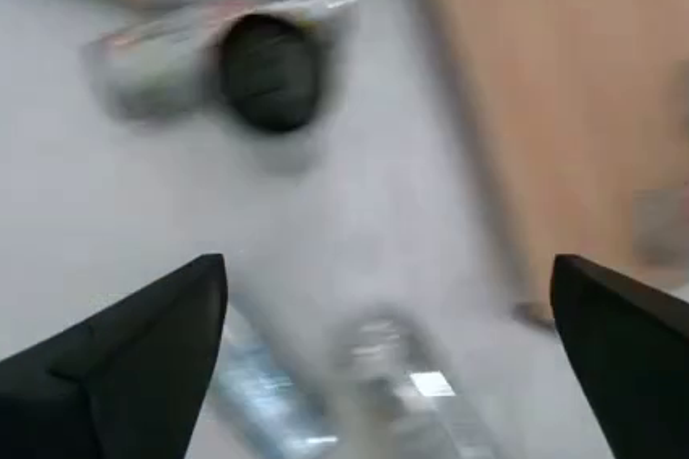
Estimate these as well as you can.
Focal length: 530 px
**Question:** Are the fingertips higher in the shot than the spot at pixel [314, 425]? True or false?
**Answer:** True.

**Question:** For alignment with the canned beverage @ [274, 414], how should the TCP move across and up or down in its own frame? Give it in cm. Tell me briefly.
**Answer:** Shift 5.4 cm left and 18.3 cm down.

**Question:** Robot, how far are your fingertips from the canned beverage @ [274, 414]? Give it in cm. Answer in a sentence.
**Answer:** The Euclidean distance from the gripper fingertips to the canned beverage @ [274, 414] is 24.8 cm.

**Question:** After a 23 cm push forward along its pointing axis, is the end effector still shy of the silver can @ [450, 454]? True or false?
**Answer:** false

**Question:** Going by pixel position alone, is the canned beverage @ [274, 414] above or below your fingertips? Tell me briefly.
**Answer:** In the picture, the canned beverage @ [274, 414] is below the fingertips.

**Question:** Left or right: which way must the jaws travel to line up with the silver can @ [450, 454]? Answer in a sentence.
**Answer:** To center on the silver can @ [450, 454], the arm must translate right.

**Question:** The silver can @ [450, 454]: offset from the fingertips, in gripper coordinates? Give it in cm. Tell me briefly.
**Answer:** Shift 5.4 cm right, 20.7 cm down and 14.9 cm forward.

